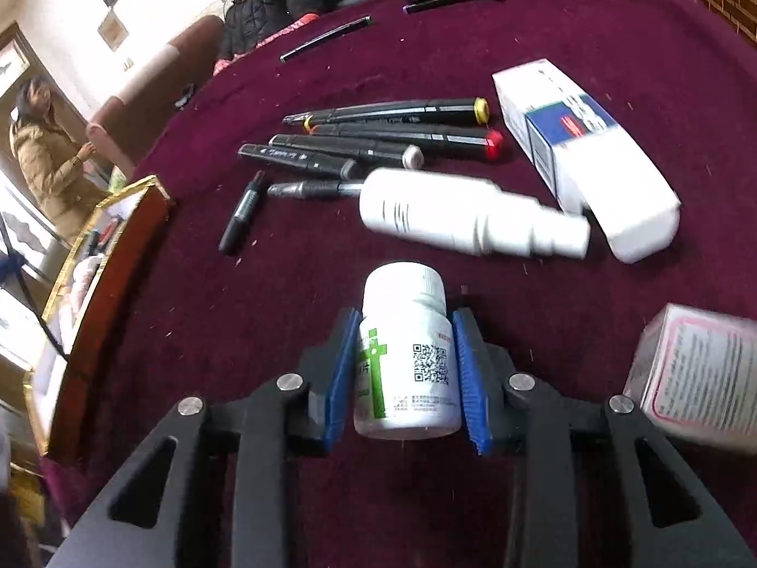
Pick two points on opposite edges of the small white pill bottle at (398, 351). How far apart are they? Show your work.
Physical size ≈ 3.1 cm
Opposite edges: (357, 351), (455, 351)
Apparent size = 455 - 357 = 98 px
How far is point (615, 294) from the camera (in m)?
0.108
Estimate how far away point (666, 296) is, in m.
0.097
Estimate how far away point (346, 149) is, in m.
0.202
